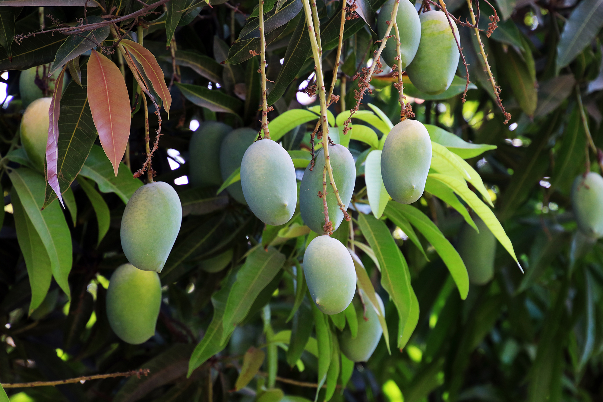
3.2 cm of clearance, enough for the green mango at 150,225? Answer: Nope.
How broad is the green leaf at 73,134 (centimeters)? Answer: 5.1
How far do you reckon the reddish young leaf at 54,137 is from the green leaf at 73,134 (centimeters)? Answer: 8.6
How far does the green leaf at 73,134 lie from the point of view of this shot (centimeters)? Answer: 107.4
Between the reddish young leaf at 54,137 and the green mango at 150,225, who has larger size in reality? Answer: reddish young leaf
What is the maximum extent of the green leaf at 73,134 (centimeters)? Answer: 19.9
